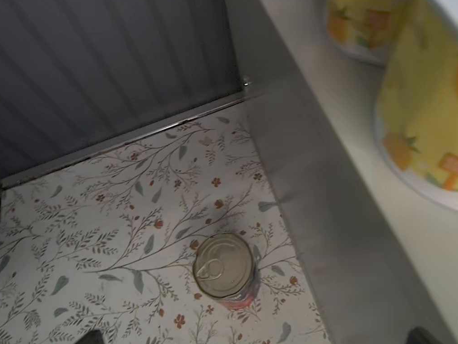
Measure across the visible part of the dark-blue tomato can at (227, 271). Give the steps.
Physical span: about 7.3 cm
Edge pixels: (194, 280), (254, 265)
Apparent span = sqrt((254 - 194)^2 + (280 - 265)^2) = 62 px
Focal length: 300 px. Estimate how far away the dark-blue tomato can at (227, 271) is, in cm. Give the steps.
Depth = focal length * physical span / apparent span = 300 * 7.3 / 62 = 35.3 cm
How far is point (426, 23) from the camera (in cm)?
9.0
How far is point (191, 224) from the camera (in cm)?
50.8
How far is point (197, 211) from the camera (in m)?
0.517
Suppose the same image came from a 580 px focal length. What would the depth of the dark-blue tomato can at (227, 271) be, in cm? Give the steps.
Depth = focal length * physical span / apparent span = 580 * 7.3 / 62 = 68.3 cm
